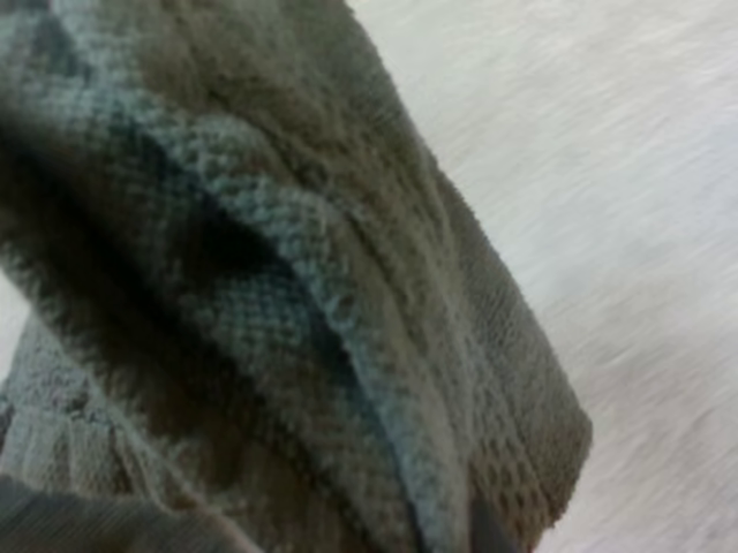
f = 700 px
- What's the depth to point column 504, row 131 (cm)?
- Roughly 26.6 cm
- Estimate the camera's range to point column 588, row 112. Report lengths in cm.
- Roughly 26.4 cm
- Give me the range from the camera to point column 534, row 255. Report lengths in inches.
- Roughly 10.5 in
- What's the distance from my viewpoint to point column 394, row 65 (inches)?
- Roughly 10.6 in
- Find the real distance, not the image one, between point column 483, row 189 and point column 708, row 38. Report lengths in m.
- Roughly 0.098 m
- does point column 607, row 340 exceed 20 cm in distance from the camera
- Yes
